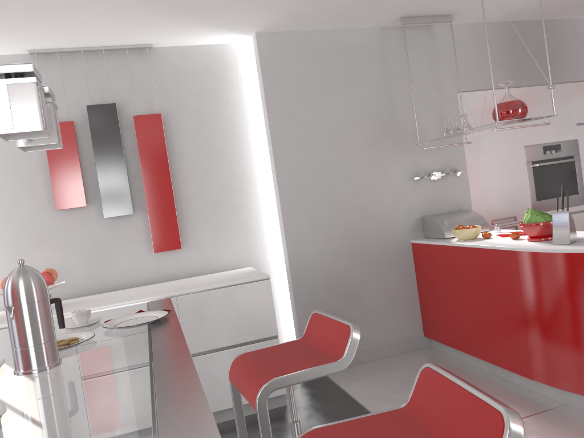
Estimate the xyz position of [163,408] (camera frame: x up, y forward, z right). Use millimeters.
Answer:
(-339, 905, -230)

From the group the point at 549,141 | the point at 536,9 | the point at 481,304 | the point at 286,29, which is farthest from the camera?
the point at 549,141

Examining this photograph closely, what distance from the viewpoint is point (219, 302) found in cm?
318

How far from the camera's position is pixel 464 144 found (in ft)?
13.9

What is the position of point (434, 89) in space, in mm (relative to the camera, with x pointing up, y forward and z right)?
(1061, 4155, 1169)

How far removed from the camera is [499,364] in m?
3.24

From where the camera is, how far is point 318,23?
373 cm

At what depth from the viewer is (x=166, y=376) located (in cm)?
109

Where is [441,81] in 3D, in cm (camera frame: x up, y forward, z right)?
(114, 418, 123)

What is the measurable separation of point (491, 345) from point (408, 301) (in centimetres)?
88

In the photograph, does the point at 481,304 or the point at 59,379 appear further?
the point at 481,304

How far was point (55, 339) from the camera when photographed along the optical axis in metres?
1.32

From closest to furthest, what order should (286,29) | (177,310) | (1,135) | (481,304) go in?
1. (1,135)
2. (177,310)
3. (481,304)
4. (286,29)

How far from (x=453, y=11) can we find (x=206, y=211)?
2.44 metres

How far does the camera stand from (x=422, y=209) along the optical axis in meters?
4.12

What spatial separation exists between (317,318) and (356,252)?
1.87m

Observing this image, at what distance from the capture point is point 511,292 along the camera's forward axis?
3.03 metres

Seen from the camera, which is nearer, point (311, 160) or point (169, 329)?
point (169, 329)

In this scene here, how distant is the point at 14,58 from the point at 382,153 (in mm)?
2741

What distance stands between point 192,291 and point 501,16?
335 cm

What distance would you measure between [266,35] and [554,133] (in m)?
2.70

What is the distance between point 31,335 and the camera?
1.26 metres

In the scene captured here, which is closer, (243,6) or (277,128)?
(243,6)
